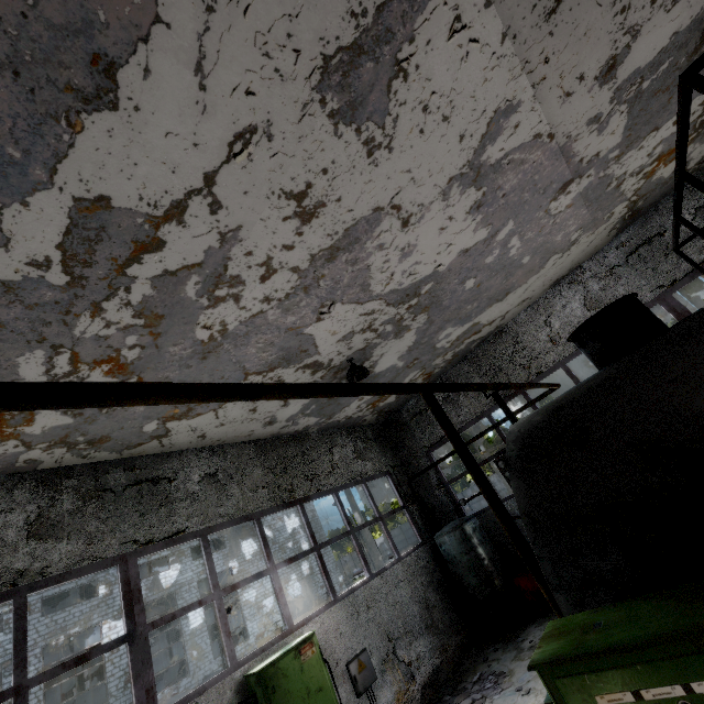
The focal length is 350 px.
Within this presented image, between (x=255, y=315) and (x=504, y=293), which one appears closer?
(x=255, y=315)

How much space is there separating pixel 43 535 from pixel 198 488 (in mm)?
2613

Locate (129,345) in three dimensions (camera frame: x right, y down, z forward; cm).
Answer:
(-307, -8, 485)

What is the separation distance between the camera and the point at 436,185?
195 inches

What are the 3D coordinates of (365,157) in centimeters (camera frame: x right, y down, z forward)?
(16, -227, 412)

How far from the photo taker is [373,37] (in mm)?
3174

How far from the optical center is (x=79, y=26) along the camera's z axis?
7.77ft

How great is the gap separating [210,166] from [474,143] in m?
3.38

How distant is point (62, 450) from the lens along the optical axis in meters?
6.10

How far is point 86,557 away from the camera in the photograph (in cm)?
591

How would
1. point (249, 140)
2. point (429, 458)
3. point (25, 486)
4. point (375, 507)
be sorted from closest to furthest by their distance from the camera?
point (249, 140)
point (25, 486)
point (375, 507)
point (429, 458)

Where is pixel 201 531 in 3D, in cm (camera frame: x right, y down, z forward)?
(-312, 373, 731)

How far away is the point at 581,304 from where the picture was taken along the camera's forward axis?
964 cm

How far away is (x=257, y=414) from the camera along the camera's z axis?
27.4 feet

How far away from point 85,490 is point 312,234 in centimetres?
627

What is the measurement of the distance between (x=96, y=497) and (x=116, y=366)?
3178mm

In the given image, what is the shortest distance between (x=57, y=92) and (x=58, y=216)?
1.05 meters

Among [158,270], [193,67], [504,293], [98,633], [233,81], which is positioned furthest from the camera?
[98,633]

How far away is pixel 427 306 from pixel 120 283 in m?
5.69

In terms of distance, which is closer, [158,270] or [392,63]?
[392,63]

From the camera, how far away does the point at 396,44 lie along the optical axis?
10.8 ft

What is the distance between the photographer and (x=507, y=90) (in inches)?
167

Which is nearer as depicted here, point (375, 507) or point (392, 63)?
point (392, 63)
